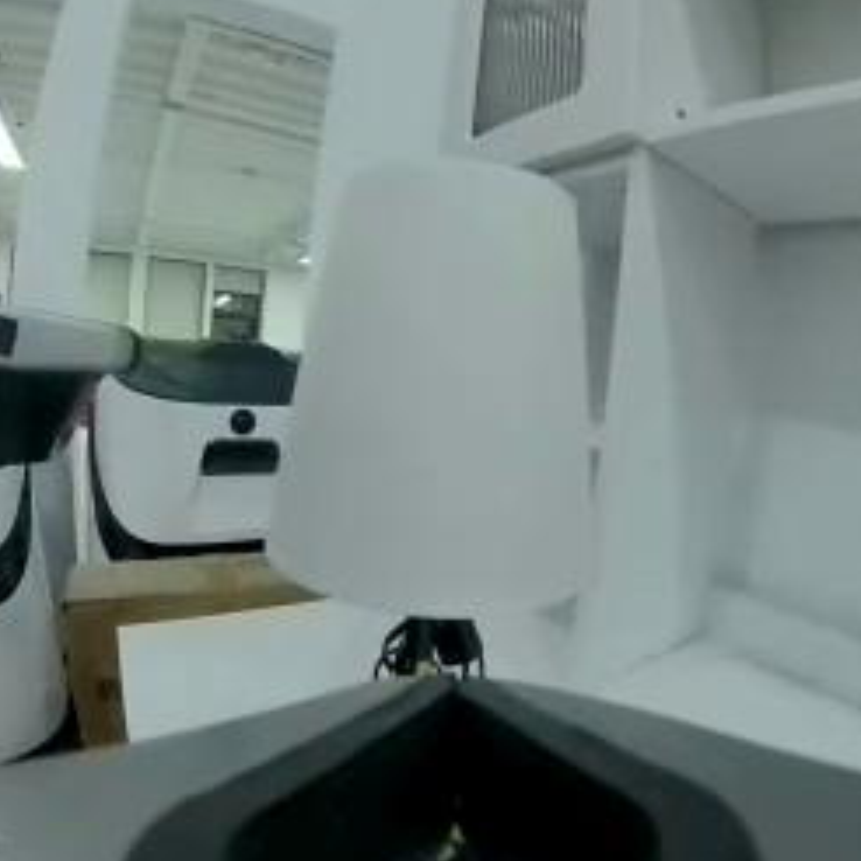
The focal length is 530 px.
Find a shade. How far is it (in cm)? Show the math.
Position in the image: (432, 379)
Opposite edges: (419, 614), (483, 163)
Apparent size = √((483 − 419)² + (614 − 163)²) = 456 px
Real size ≈ 17.4 cm
Distance from the camera = focal length × real size ÷ apparent size = 530 × 17.4 ÷ 456 = 20.2 cm
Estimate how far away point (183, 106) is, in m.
2.351
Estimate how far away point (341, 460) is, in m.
0.196
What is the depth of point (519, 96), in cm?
51.2
